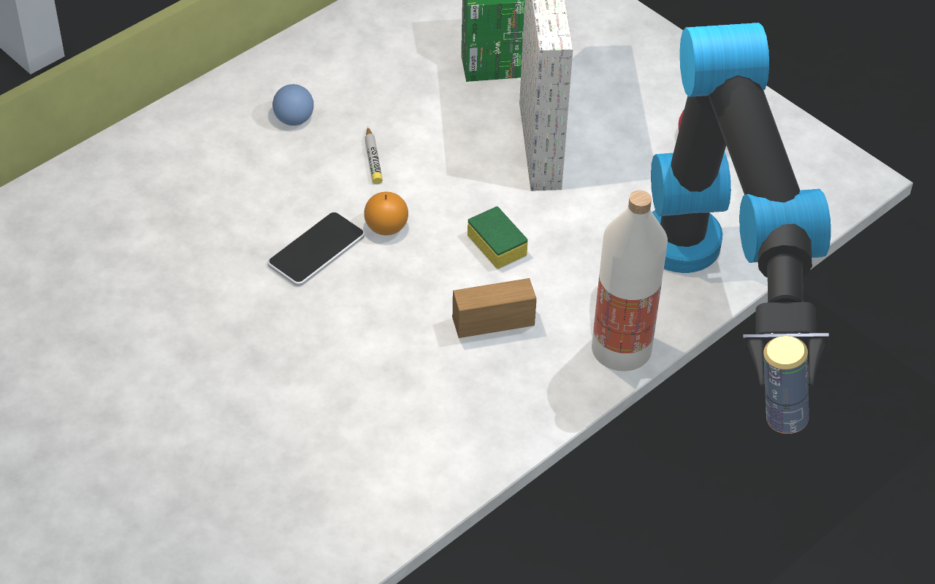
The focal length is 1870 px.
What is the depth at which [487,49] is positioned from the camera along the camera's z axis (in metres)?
3.068

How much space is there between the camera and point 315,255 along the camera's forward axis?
2.834 metres

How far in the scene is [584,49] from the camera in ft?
10.423

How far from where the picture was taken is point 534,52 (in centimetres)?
280.7

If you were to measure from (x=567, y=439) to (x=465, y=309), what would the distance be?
24.3 cm

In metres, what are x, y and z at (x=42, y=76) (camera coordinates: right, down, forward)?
(-0.654, -0.332, 2.876)

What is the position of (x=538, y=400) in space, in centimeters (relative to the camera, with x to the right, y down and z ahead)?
(10.2, 15.5, 266.6)

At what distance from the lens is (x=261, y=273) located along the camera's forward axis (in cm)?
281.9

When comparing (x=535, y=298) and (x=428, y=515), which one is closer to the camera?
(x=428, y=515)

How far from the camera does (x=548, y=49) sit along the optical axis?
2732 millimetres

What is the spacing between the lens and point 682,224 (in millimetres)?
2790

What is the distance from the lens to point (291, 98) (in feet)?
9.803

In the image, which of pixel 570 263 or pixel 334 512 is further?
pixel 570 263

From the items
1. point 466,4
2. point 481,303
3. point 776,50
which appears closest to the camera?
point 481,303

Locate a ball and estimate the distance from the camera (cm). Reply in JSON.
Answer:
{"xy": [293, 104], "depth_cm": 298.8}

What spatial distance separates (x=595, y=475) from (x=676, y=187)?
2.798ft

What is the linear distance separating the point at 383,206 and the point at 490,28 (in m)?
0.396

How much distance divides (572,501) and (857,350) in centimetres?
67.6

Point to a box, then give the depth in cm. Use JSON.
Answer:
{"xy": [545, 90], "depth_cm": 279.1}
